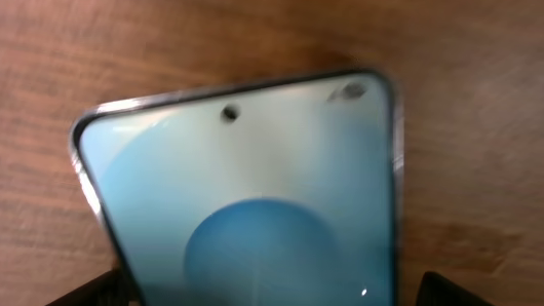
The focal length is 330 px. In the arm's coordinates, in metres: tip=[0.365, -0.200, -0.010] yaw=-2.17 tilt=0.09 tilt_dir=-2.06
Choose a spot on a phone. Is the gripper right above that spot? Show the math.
Phone: pixel (237, 176)
Going straight down, the gripper lands at: (274, 288)
Gap right in the picture ≈ -0.009 m
Gap up in the picture ≈ 0.038 m
Picture right, in the arm's axes = (cos(yaw), sin(yaw)) = (cos(-2.17), sin(-2.17)) = (-0.564, -0.826)
Picture up, in the arm's axes = (-sin(yaw), cos(yaw)) = (0.826, -0.564)
Move = gap right · picture right + gap up · picture up = -0.009 · (-0.564, -0.826) + 0.038 · (0.826, -0.564) = (0.036, -0.014) m
Target = tip + move = (0.365, -0.200) + (0.036, -0.014) = (0.401, -0.214) m
Length of the move = √(0.036² + (-0.014)²) = 0.039 m
Lined up (within 0.02 m)? 0.039 ≥ 0.02, so no
